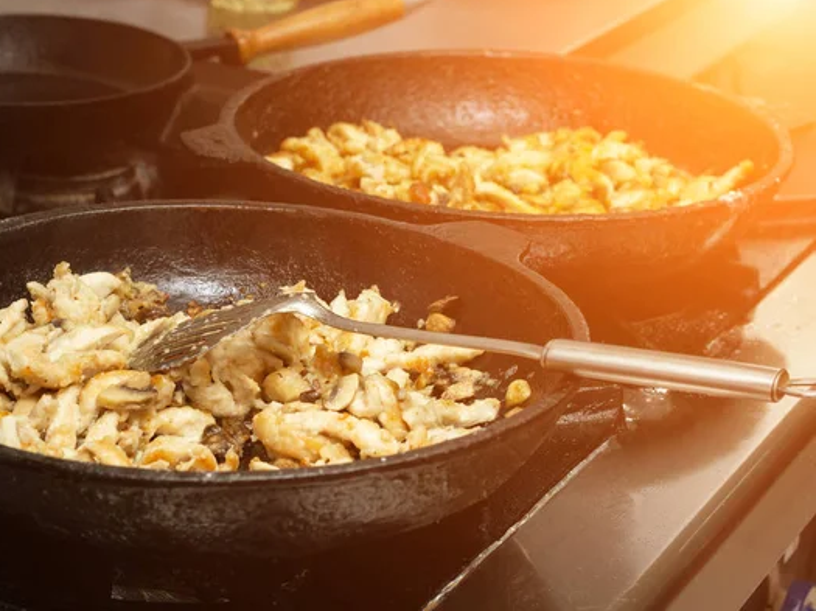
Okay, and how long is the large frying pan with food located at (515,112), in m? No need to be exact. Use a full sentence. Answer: The true length of the large frying pan with food located at (515,112), not its pixel size, is 0.4 metres.
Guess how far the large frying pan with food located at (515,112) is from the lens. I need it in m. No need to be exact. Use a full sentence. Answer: The range from the camera to the large frying pan with food located at (515,112) is 1.2 metres.
